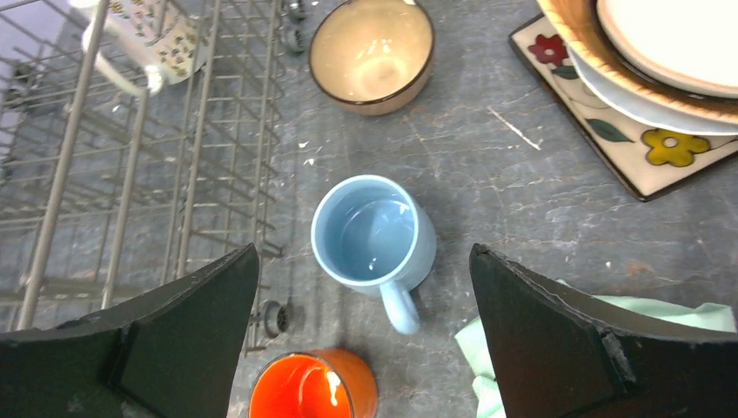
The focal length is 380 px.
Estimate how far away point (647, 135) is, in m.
0.334
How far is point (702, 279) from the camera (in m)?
0.305
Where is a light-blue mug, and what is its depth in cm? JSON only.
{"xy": [372, 232], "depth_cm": 38.3}
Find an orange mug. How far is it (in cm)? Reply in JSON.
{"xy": [316, 383], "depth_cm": 33.2}
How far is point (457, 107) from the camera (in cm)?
40.1
